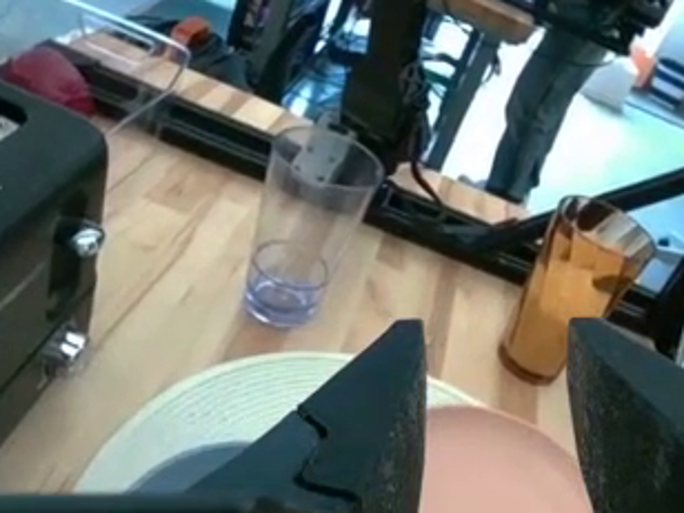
[request] From where the camera stands, is the spot at column 34, row 307 or the spot at column 349, row 367 closer? Answer in a sentence.
[reply] Of the spot at column 34, row 307 and the spot at column 349, row 367, nearest the camera position is the spot at column 349, row 367.
[request] From where the camera stands, is the spot at column 674, row 187 or the spot at column 12, row 125 closer? Answer in a sentence.
[reply] Of the spot at column 674, row 187 and the spot at column 12, row 125, nearest the camera position is the spot at column 12, row 125.
[request] From where the camera stands, is the spot at column 343, row 212 or the spot at column 72, row 294 closer? Answer in a sentence.
[reply] Of the spot at column 343, row 212 and the spot at column 72, row 294, nearest the camera position is the spot at column 72, row 294.
[request] the depth at the spot at column 141, row 47? Roughly is fine. Answer in a sentence.
[reply] From the viewpoint of this photo, the spot at column 141, row 47 is 87 centimetres away.
